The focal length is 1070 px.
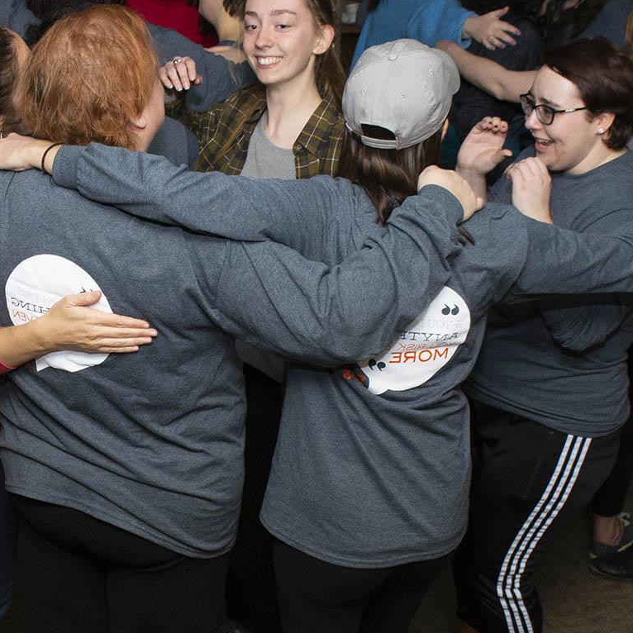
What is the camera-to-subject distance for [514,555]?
2.04 metres

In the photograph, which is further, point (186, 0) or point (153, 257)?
point (186, 0)

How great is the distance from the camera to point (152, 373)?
1481 millimetres

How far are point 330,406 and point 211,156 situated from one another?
0.77 m

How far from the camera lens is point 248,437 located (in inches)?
80.9

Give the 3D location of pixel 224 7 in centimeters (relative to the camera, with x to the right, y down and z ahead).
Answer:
(-21, -71, 246)

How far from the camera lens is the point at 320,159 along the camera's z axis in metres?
2.01

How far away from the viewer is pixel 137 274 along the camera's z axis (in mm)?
1402

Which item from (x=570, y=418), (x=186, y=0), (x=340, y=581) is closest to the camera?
(x=340, y=581)

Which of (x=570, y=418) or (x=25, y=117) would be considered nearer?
(x=25, y=117)

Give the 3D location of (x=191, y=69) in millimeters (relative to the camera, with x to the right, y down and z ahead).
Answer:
(-262, -518, 2252)

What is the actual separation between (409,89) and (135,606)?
0.86 m

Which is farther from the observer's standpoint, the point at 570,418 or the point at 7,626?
the point at 7,626

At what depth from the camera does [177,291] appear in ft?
4.63

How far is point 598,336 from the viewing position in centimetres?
188

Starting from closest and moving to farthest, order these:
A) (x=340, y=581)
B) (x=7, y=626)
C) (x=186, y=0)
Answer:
(x=340, y=581)
(x=7, y=626)
(x=186, y=0)

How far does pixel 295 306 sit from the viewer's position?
136 centimetres

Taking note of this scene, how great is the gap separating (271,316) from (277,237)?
0.13 meters

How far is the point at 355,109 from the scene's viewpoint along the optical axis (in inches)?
59.6

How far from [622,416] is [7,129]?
1.21 meters

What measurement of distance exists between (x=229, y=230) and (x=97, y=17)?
366 mm

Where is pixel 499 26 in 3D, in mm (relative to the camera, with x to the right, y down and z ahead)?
(439, -695, 2551)

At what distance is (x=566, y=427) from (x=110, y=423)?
87cm
